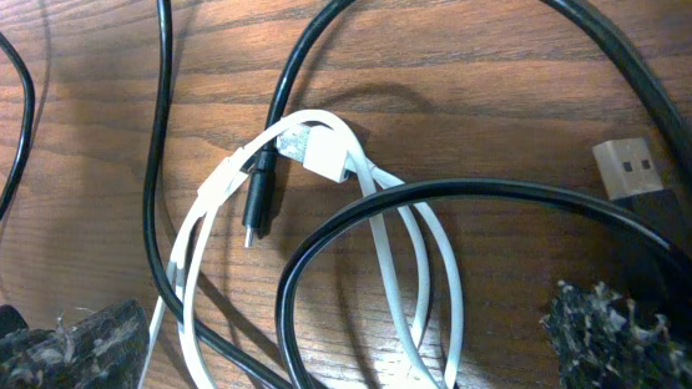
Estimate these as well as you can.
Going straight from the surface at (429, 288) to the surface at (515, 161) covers 40 mm.
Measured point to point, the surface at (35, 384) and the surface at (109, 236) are 124 mm apart.
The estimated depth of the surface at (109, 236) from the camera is 171 mm.
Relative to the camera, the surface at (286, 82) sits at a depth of 129 mm.
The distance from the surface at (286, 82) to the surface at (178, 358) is 108 mm.
